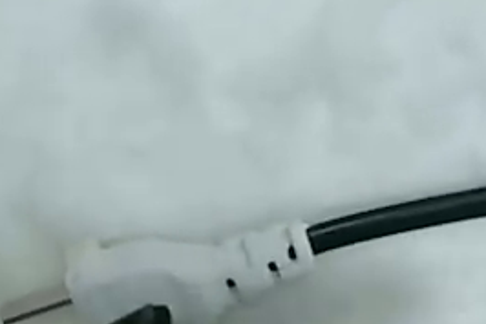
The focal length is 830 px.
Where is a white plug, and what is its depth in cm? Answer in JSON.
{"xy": [198, 282], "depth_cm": 15.0}
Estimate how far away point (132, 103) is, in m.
0.135
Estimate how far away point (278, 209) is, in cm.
14.2
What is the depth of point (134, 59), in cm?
13.1
